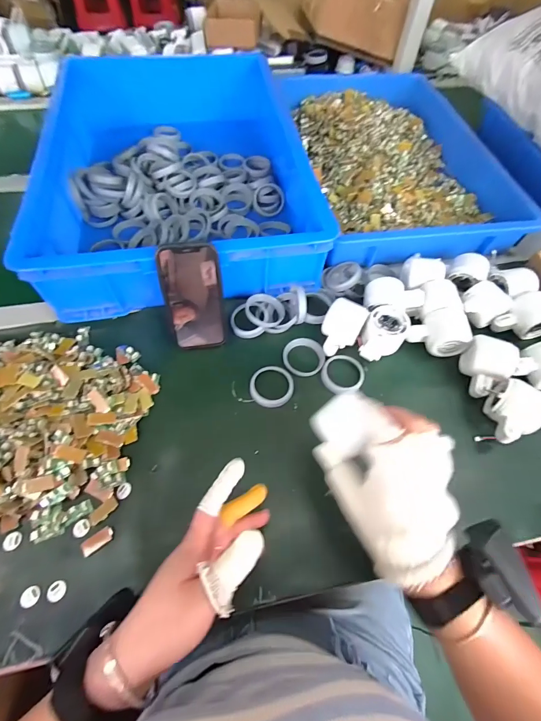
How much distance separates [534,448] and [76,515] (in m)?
0.564

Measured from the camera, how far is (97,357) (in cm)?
48.1

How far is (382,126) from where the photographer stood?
27.33 inches

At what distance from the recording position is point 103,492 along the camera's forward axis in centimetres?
38.8

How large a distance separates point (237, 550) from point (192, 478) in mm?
151

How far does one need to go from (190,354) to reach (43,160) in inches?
14.79

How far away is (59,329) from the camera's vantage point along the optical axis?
1.663ft

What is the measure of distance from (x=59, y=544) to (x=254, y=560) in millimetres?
238

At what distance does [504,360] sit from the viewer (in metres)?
0.447

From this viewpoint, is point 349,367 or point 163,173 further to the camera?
point 163,173

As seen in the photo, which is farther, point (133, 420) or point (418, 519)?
point (133, 420)

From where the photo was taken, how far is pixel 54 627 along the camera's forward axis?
0.325 meters

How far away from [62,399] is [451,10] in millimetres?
2044

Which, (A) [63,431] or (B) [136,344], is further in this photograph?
(B) [136,344]

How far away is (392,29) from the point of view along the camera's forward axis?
923 mm

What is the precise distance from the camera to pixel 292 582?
357mm

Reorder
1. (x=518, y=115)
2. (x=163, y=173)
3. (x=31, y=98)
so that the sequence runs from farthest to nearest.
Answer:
1. (x=31, y=98)
2. (x=518, y=115)
3. (x=163, y=173)

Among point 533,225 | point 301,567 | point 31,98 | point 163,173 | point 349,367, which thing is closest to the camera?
point 301,567

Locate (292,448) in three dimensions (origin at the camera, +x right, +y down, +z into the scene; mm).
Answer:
(29, 115, 442)

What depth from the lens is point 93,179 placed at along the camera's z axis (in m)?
0.588

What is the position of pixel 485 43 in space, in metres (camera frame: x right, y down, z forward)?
(0.508, -0.750, 0.793)

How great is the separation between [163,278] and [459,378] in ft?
1.412

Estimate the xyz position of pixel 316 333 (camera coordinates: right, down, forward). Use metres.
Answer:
(0.069, -0.041, 0.506)
